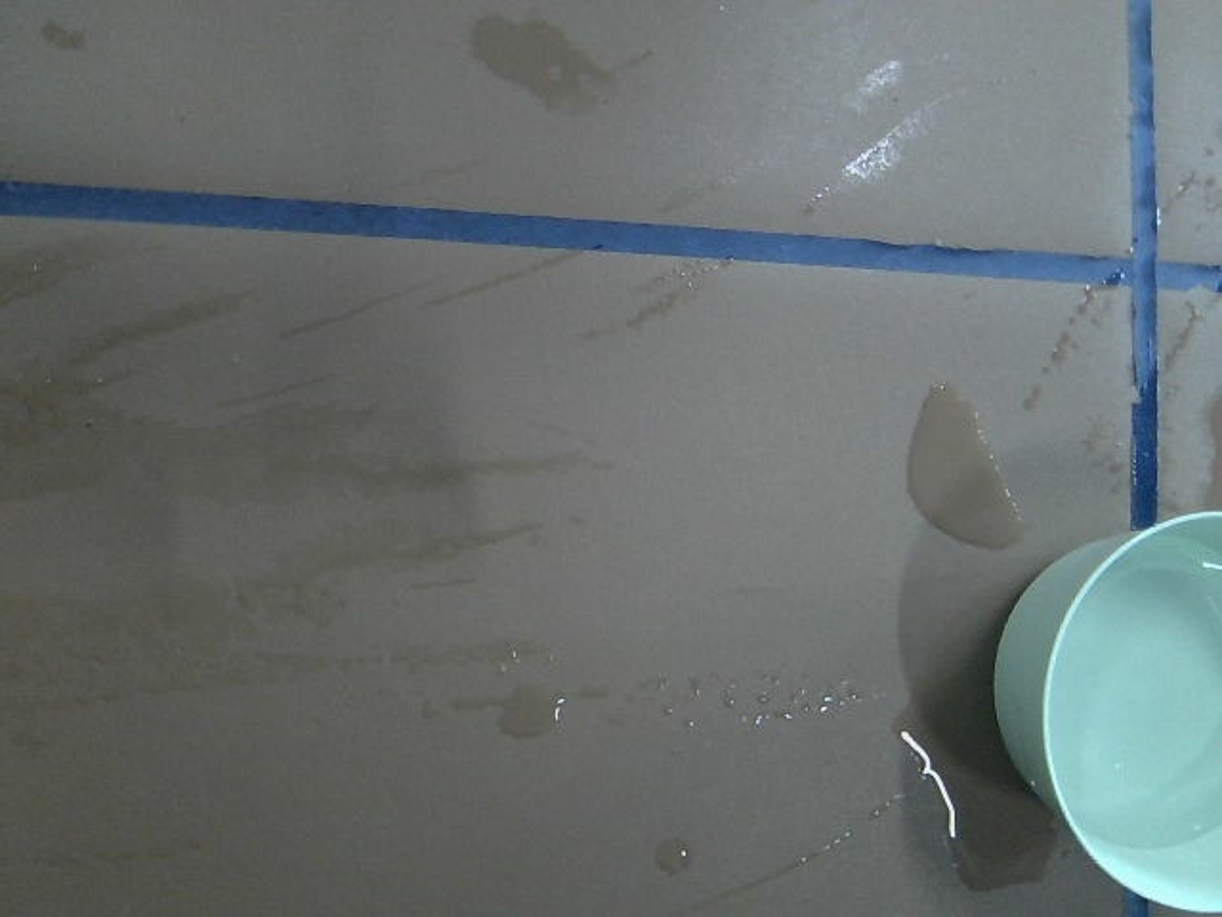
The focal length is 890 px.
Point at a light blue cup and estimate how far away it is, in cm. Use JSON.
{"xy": [1110, 654], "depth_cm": 30.5}
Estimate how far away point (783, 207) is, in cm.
29.6
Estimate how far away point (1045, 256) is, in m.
0.31
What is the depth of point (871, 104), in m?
0.30
